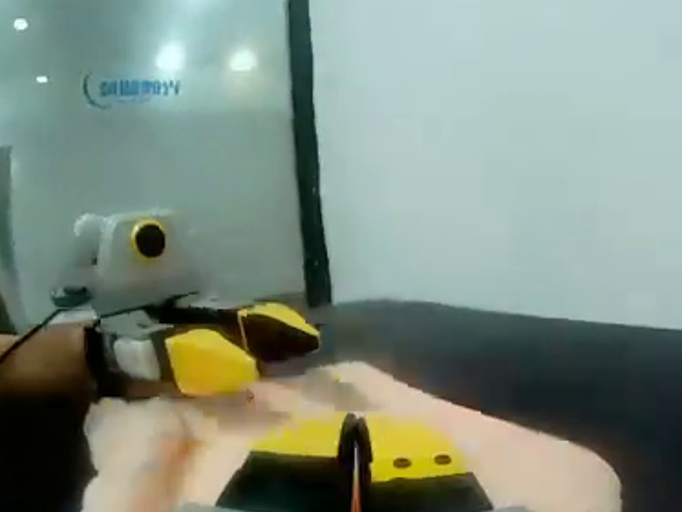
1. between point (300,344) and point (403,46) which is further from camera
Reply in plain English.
Between point (403,46) and point (300,344), the one that lies farther from the camera is point (403,46).
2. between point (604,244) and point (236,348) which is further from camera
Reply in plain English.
Between point (236,348) and point (604,244), the one that lies farther from the camera is point (604,244).
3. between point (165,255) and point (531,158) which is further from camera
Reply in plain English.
Between point (531,158) and point (165,255), the one that lies farther from the camera is point (531,158).
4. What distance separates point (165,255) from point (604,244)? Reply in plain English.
The Euclidean distance from point (165,255) to point (604,244) measures 448 millimetres.
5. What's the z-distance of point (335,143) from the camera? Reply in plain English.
In this image, the depth of point (335,143) is roughly 876 millimetres.
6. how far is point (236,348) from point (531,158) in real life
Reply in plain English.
The 3D distance between point (531,158) and point (236,348) comes to 444 millimetres.
